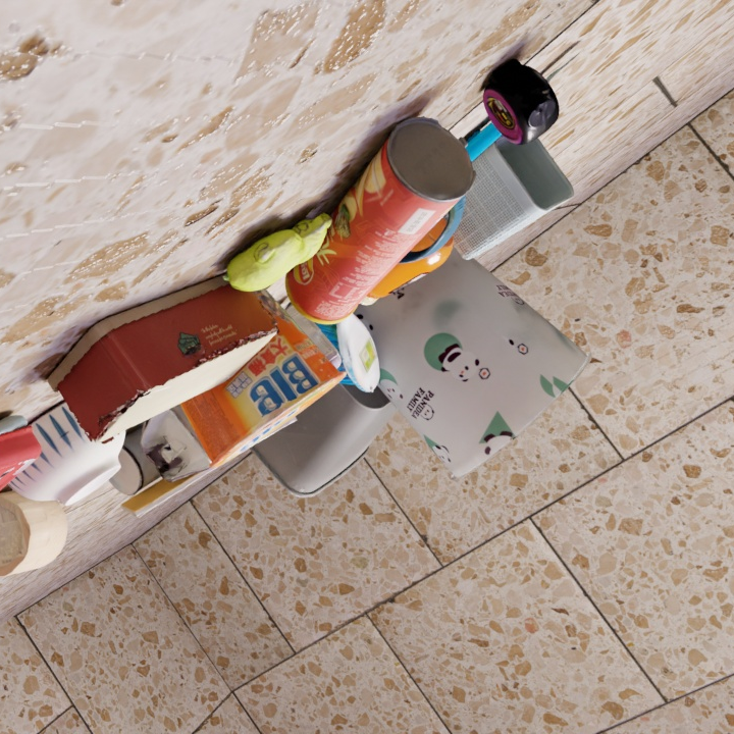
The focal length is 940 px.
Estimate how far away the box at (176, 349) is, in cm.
70.0
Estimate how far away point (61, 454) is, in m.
0.77
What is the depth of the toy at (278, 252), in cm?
71.2
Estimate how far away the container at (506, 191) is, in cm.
99.2
